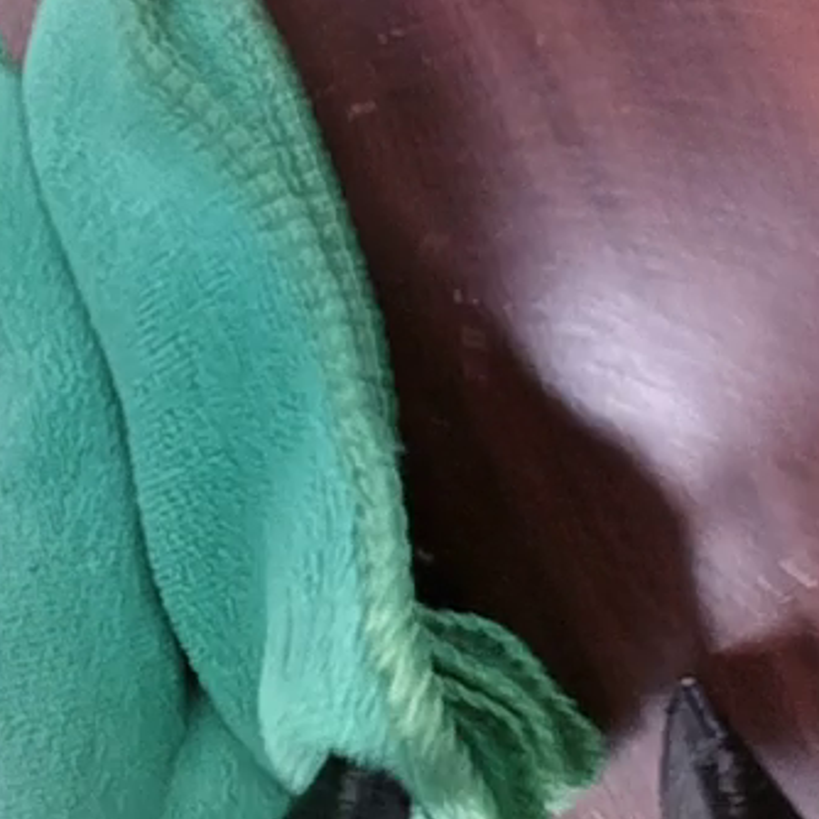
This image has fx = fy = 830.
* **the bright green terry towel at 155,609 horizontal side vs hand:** left
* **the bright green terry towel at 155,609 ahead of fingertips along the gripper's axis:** 1 cm
